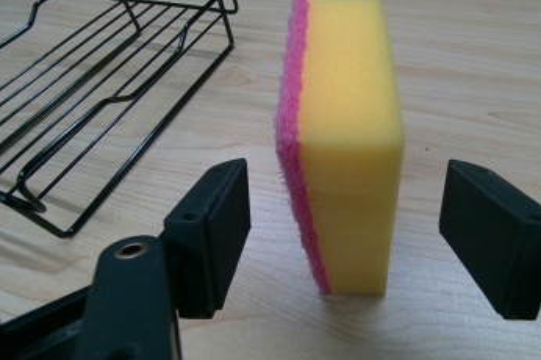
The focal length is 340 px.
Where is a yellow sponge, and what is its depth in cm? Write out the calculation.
Pixel: (351, 141)
Edges: (275, 144), (404, 144)
Apparent size = 404 − 275 = 129 px
Physical size ≈ 2.9 cm
Distance = focal length × physical size / apparent size = 340 × 2.9 / 129 = 7.6 cm
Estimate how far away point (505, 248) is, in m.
0.073
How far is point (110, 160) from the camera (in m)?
0.229
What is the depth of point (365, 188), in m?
0.085
